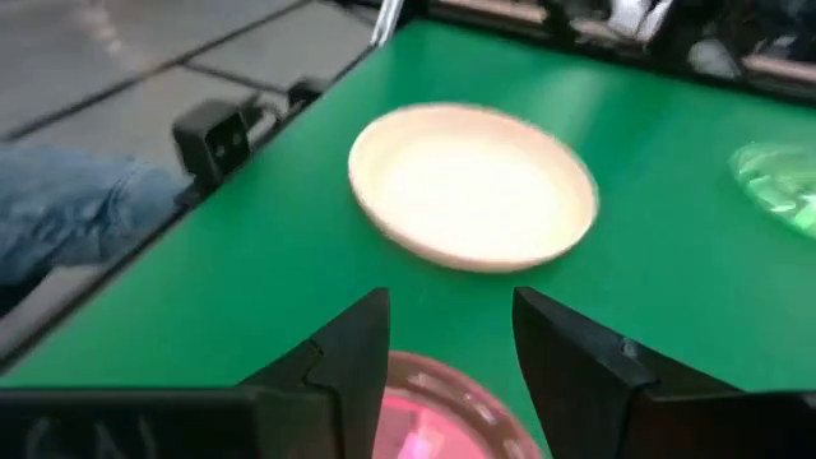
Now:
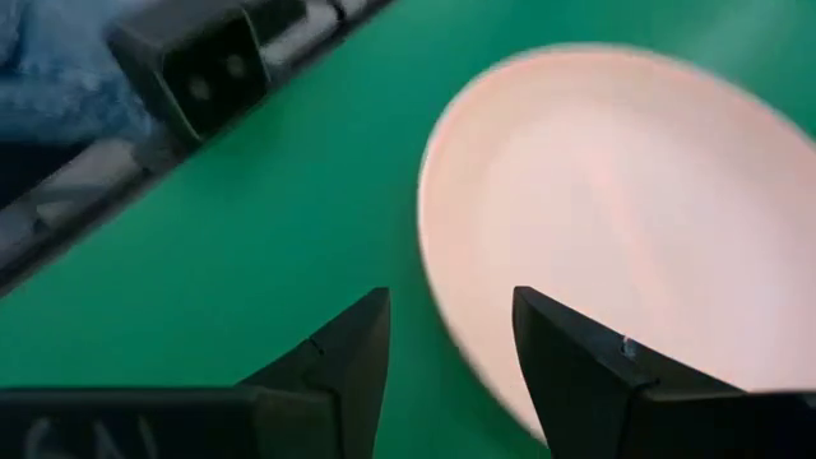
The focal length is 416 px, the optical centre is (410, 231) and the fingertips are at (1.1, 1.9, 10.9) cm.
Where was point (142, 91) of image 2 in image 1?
[187, 157]
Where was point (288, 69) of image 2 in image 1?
[255, 146]
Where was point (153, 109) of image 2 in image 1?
[194, 169]
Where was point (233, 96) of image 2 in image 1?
[234, 157]
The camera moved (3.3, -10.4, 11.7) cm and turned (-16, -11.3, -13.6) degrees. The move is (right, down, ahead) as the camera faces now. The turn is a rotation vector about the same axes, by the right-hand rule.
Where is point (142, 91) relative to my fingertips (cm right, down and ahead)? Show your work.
Match in image 1: (187, 157)
Lens distortion: small
Without the rotation = (187, 157) rotated by (16, 11.3, 13.6) degrees = (303, -5)
Disparity in x = 303 - 142 = 161 px
Pixels from centre = 303 - 410 = -107 px
Depth = (focal length * move right - pixels from centre * move ahead) / disparity = (416 * 3.3 - (-107) * 11.7) / 161 = (1372.8 - (-1251.9)) / 161 = 2624.7 / 161 = 16.3 cm
Right of the camera ≈ -10.7 cm
Down from the camera ≈ -5.6 cm
Offset = (right, down, depth) - fingertips = (-10.7, -5.6, 16.3) - (1.1, 1.9, 10.9) = (-11.8, -7.5, 5.4) cm
Would the fingertips close on that exact spot? no
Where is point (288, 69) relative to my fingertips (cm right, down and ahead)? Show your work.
Match in image 1: (255, 146)
Lens distortion: small
Without the rotation = (255, 146) rotated by (16, 11.3, 13.6) degrees = (371, -5)
Disparity in x = 371 - 288 = 83 px
Pixels from centre = 371 - 410 = -39 px
Depth = (focal length * move right - pixels from centre * move ahead) / disparity = (416 * 3.3 - (-39) * 11.7) / 83 = (1372.8 - (-456.3)) / 83 = 1829.1 / 83 = 22.0 cm
Right of the camera = (x - centre x) * depth / focal length = (288 - 410) * 22.0 / 416 = -6.5 cm
Down from the camera = (y - centre y) * depth / focal length = (69 - 231) * 22.0 / 416 = -8.6 cm
Offset = (right, down, depth) - fingertips = (-6.5, -8.6, 22.0) - (1.1, 1.9, 10.9) = (-7.6, -10.5, 11.1) cm
Would the fingertips close on that exact spot? no
